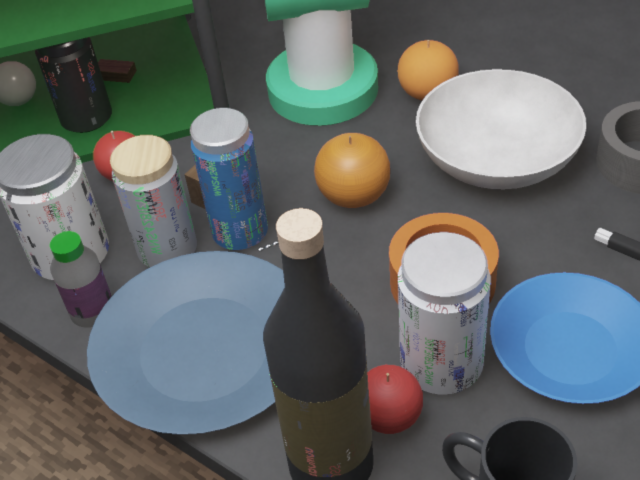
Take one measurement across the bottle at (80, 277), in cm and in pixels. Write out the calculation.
Actual size: about 4.6 cm
Endpoints: (57, 287), (101, 269)
Apparent size = sqrt((101 - 57)^2 + (287 - 269)^2) = 48 px
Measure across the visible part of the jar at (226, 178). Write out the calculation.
Actual size: about 6.0 cm
Endpoints: (200, 184), (258, 173)
Apparent size = sqrt((258 - 200)^2 + (184 - 173)^2) = 59 px
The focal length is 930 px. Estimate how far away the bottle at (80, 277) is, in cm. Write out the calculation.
Depth = focal length * actual size / apparent size = 930 * 4.6 / 48 = 89.1 cm
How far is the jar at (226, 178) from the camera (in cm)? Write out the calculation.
Depth = focal length * actual size / apparent size = 930 * 6.0 / 59 = 94.6 cm
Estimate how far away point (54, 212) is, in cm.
92.7
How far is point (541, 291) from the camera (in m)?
0.920
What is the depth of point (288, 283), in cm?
63.7
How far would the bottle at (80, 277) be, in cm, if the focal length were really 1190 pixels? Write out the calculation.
Depth = focal length * actual size / apparent size = 1190 * 4.6 / 48 = 114.0 cm
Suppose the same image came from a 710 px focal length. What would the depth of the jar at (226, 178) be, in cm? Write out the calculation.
Depth = focal length * actual size / apparent size = 710 * 6.0 / 59 = 72.2 cm
